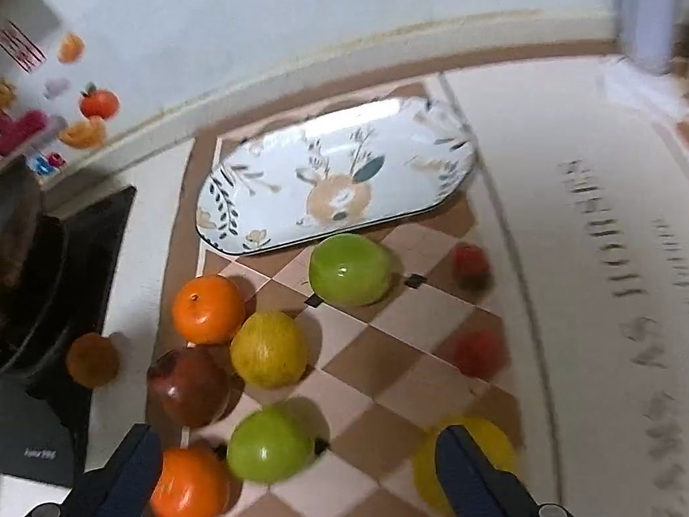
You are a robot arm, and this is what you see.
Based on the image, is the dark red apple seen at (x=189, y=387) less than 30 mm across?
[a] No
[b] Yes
[a] No
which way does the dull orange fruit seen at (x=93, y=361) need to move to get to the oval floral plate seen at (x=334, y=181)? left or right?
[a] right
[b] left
[a] right
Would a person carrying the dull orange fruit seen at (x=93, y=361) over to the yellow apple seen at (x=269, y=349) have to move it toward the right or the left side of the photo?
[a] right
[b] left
[a] right
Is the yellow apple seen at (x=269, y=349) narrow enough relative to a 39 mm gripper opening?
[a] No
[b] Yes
[a] No
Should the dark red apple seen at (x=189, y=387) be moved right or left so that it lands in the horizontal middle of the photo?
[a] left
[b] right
[b] right
